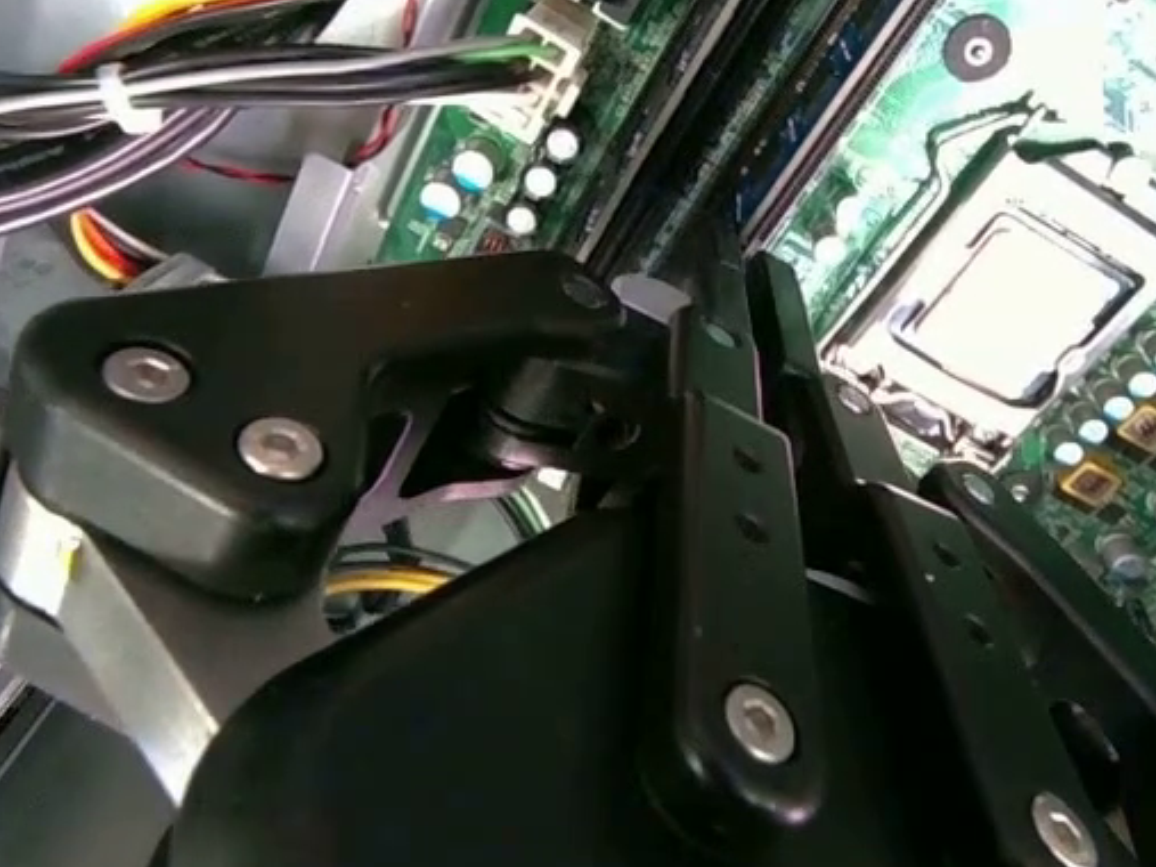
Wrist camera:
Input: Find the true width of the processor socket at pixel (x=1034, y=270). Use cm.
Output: 5.6 centimetres
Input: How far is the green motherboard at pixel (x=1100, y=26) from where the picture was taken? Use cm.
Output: 15.8 centimetres
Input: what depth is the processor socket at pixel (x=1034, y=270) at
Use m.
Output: 0.179 metres
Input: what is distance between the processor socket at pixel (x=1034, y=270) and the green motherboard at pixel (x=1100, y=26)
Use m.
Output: 0.046 metres
